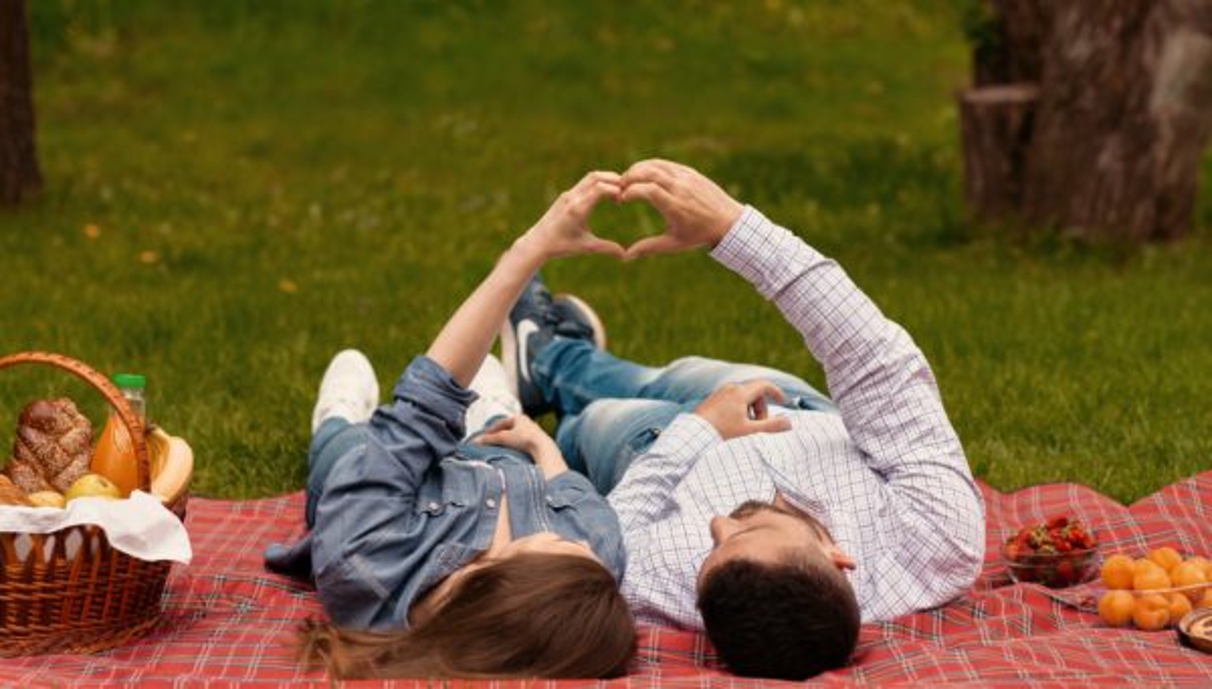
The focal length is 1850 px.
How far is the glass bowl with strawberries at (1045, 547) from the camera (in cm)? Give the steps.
Endpoints: (1003, 550), (1098, 550)
Real span ≈ 22.2 cm
Span in pixels = 1098 - 1003 = 95 px
Distance = focal length * real span / span in pixels = 1850 * 22.2 / 95 = 432.3 cm
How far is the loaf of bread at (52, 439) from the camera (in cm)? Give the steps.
Endpoints: (46, 398), (46, 490)
Real span ≈ 20.5 cm
Span in pixels = 490 - 398 = 92 px
Distance = focal length * real span / span in pixels = 1850 * 20.5 / 92 = 412.2 cm
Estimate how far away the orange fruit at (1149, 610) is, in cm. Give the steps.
Endpoints: (1132, 614), (1170, 614)
Real span ≈ 8.1 cm
Span in pixels = 1170 - 1132 = 38 px
Distance = focal length * real span / span in pixels = 1850 * 8.1 / 38 = 394.3 cm
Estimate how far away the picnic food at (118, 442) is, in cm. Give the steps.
Endpoints: (133, 374), (120, 495)
Real span ≈ 26.6 cm
Span in pixels = sqrt((133 - 120)^2 + (495 - 374)^2) = 122 px
Distance = focal length * real span / span in pixels = 1850 * 26.6 / 122 = 403.4 cm
